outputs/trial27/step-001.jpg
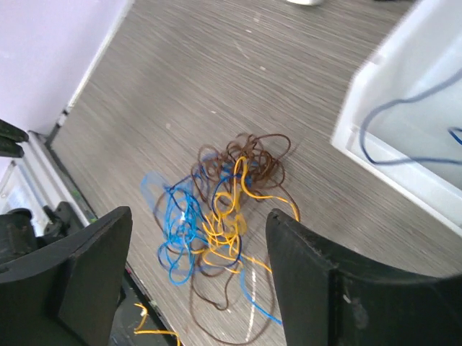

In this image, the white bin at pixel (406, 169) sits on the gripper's right.
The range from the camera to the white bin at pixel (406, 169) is 8.4 inches.
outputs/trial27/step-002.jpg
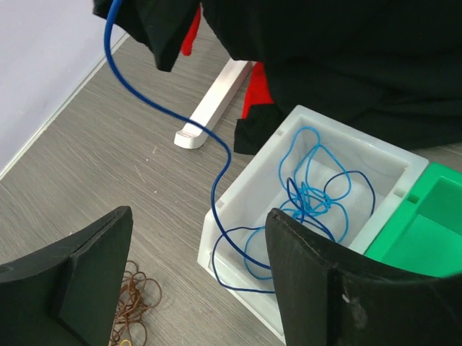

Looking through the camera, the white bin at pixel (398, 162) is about 9.7 inches away.
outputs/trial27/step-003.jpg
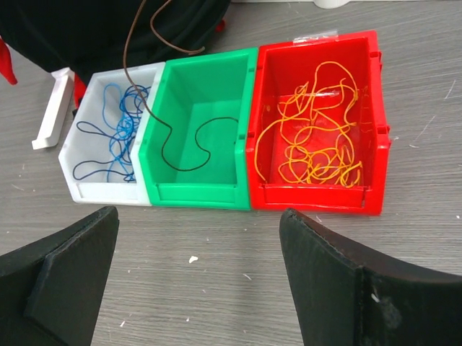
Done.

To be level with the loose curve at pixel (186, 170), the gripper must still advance 7.3 inches.
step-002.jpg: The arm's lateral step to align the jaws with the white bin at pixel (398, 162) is 6.2 inches to the right.
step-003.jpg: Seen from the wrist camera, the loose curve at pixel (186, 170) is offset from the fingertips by 0.7 inches to the left.
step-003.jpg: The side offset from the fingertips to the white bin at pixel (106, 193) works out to 4.6 inches to the left.
